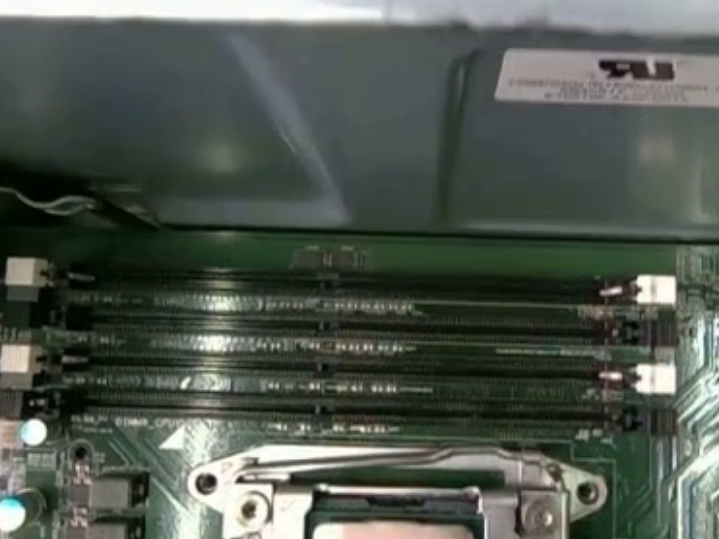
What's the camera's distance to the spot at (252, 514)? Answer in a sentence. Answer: The depth is 188mm.
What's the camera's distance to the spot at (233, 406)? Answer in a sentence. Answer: The depth is 194mm.
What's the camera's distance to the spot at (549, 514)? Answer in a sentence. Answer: The depth is 180mm.
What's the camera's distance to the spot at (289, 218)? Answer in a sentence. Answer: The depth is 191mm.
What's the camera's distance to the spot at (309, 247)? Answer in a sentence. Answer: The depth is 197mm.
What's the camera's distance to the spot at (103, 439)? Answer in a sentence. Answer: The depth is 197mm.
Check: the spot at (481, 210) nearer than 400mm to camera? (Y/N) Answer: Y
